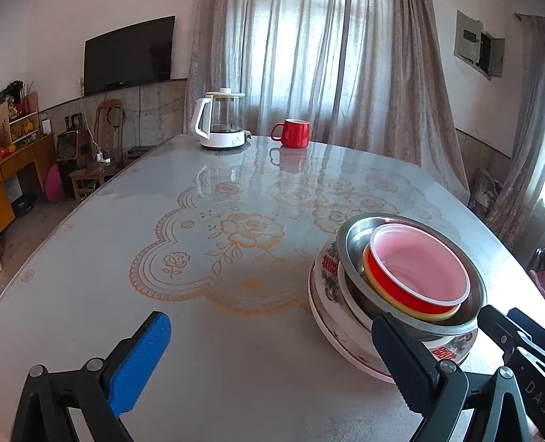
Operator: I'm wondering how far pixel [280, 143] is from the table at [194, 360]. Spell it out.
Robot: Six hundred fifty-nine millimetres
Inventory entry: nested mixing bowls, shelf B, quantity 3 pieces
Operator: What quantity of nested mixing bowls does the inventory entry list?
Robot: 3 pieces
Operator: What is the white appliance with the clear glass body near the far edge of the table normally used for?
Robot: Boiling water
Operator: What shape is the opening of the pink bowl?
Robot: Round
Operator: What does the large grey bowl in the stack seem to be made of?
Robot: It seems to be made of shiny metal.
